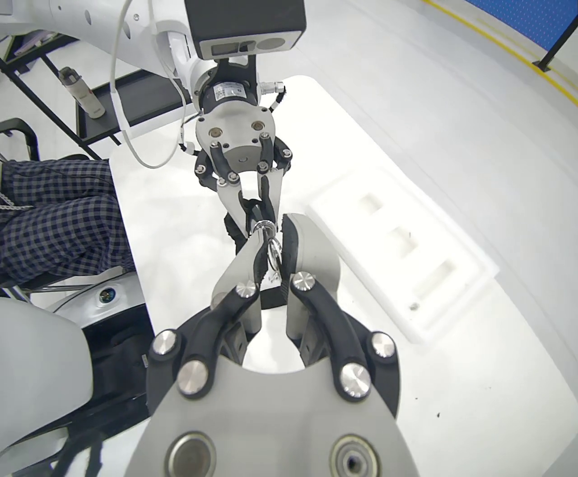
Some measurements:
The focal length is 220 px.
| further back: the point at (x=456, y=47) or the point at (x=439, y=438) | point at (x=456, y=47) |
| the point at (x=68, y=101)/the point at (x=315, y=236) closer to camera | point at (x=315, y=236) |
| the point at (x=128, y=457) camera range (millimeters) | 496 |
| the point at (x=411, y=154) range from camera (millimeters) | 1242 |
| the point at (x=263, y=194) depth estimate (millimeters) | 189 |
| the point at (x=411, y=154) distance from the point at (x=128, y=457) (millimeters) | 1734 |
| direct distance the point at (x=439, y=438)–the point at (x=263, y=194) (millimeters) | 456 |
